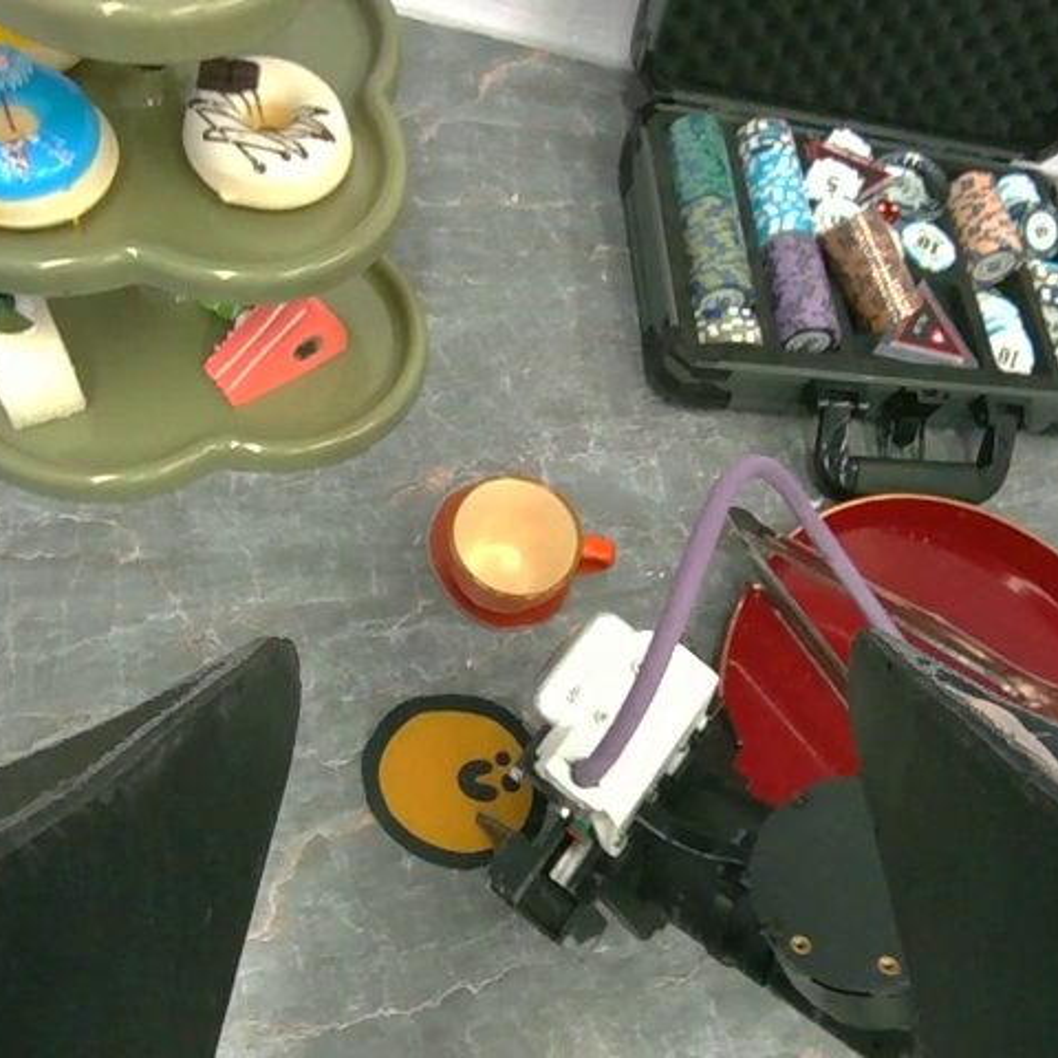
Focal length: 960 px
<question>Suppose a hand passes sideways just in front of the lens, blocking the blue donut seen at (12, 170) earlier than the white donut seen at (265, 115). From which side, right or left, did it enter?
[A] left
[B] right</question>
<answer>A</answer>
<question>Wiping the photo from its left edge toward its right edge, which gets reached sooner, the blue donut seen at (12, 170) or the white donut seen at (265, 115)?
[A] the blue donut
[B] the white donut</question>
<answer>A</answer>
